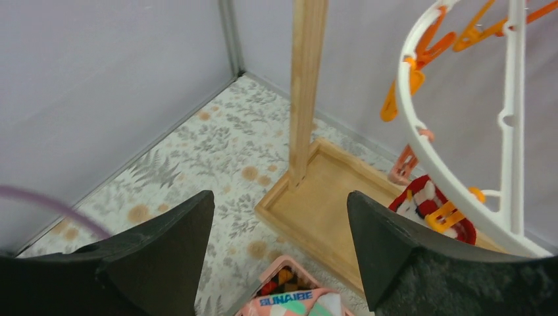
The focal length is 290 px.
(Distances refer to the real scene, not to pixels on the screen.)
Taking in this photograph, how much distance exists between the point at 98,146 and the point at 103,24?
0.273 meters

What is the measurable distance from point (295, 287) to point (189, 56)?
599 millimetres

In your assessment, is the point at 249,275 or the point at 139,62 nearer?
the point at 249,275

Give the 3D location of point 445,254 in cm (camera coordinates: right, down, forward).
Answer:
(3.7, 2.1, 6.3)

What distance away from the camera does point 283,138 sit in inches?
29.03

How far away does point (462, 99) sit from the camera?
508 mm

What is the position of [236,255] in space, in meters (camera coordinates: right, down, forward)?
(-0.093, 0.193, 0.584)

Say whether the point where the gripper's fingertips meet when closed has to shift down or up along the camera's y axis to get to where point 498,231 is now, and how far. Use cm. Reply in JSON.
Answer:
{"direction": "down", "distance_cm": 2.2}

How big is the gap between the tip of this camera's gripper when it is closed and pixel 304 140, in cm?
36.6

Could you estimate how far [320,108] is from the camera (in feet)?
2.550

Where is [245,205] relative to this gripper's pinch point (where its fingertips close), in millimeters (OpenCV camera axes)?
(-82, 80, 493)

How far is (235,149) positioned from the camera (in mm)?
720

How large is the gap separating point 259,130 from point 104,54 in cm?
37.4

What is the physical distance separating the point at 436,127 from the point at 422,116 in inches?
1.43

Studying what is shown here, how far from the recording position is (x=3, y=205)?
0.560 meters

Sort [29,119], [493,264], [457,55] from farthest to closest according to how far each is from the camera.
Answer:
[29,119]
[457,55]
[493,264]

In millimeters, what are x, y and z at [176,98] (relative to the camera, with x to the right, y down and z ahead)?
(-285, -169, 765)

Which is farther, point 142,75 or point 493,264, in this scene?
point 142,75

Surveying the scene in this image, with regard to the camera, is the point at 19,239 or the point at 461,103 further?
the point at 19,239

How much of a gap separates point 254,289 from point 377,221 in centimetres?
43.2

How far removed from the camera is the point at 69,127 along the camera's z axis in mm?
578

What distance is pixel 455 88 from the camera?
0.504 meters

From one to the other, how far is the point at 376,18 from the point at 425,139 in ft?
1.298

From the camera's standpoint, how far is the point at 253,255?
584 mm

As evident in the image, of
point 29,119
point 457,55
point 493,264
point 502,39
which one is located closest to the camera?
point 493,264

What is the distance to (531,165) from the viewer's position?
51.4 cm

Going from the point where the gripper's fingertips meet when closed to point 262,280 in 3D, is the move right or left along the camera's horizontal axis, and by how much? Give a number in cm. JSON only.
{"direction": "left", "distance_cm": 3.1}
